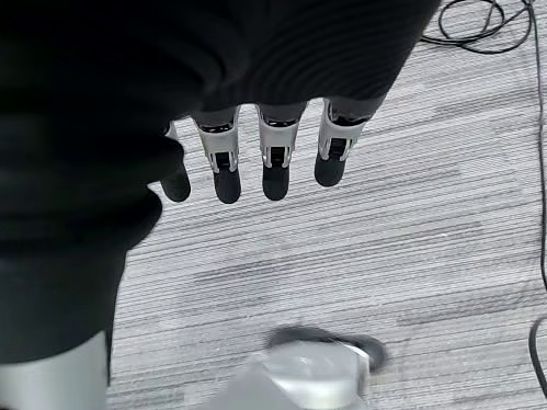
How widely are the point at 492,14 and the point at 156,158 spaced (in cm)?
93.1

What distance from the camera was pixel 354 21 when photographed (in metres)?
0.064

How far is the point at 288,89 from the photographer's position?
3.38 inches

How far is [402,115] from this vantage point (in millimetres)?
714

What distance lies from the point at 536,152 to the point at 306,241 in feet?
1.419

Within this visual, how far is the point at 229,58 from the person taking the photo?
0.062 meters

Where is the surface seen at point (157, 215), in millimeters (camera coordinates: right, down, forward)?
(-23, 2, 66)

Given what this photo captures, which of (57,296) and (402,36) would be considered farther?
(402,36)

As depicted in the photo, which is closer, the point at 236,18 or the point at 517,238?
the point at 236,18

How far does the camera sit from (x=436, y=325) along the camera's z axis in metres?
0.584

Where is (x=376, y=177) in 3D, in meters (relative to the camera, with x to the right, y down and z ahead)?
(0.194, -0.052, 0.679)

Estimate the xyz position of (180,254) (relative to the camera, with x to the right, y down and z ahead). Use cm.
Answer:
(-19.2, 10.3, 69.2)

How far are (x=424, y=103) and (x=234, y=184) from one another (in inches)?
24.49

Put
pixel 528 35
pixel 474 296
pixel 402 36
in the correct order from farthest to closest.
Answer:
pixel 528 35
pixel 474 296
pixel 402 36

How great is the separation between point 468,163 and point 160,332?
657 millimetres

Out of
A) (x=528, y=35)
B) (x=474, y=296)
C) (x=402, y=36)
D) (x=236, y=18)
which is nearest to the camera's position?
(x=236, y=18)

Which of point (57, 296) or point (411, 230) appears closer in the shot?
point (57, 296)

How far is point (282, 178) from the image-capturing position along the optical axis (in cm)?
20.3

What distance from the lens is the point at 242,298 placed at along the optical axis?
64.4cm

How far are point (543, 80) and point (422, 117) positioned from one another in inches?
8.89

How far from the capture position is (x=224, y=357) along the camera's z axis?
2.017 feet

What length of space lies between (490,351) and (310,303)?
0.285 metres

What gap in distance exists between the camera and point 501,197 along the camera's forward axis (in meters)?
0.638
